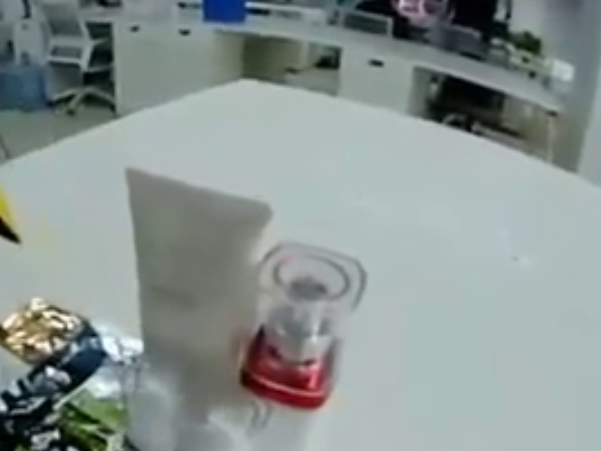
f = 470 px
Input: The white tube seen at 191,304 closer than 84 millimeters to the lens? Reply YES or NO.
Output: NO
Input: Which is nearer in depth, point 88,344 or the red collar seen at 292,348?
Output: red collar seen at 292,348
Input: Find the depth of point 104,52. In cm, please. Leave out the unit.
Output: 315.9
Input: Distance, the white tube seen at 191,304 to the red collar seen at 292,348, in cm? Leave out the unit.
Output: 4.4
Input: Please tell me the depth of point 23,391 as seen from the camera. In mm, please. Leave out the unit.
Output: 269
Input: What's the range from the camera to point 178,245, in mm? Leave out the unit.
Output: 174
